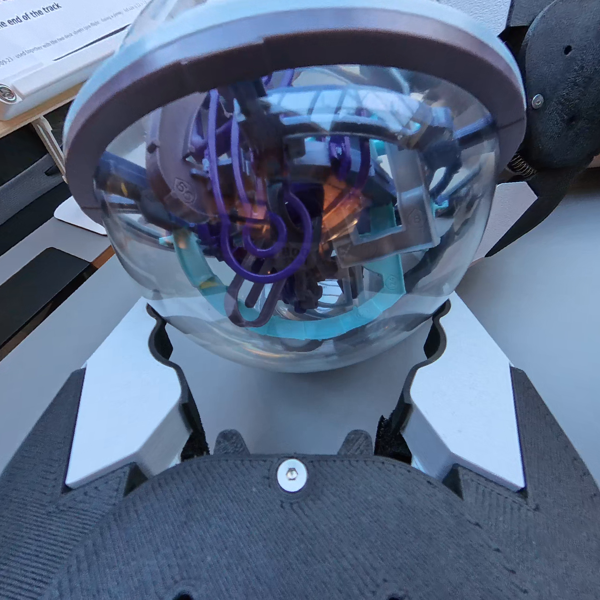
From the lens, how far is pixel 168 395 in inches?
2.76

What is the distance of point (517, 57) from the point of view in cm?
12.6

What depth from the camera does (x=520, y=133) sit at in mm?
70

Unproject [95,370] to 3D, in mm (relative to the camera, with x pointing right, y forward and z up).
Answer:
(-63, 78, -22)

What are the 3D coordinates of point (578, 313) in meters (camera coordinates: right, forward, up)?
(0.185, 0.167, -0.009)

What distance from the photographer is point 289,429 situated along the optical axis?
160mm

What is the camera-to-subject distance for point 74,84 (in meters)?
0.23

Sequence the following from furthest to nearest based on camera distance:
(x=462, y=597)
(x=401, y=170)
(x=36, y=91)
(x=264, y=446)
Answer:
(x=36, y=91) > (x=264, y=446) > (x=401, y=170) > (x=462, y=597)

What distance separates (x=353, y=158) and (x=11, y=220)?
4.132 feet

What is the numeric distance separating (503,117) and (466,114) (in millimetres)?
13

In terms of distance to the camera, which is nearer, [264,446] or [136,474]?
[136,474]

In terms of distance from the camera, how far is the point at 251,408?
0.17 meters

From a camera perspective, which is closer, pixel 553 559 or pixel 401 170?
pixel 553 559

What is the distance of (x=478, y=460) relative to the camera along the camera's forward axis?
0.06m

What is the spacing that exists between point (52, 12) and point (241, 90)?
0.33 meters

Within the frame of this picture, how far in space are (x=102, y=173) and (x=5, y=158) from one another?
4.048 ft

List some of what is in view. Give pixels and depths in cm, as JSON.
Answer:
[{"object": "grey table", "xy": [69, 337], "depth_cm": 23.5}]

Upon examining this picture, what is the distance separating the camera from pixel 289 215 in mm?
67
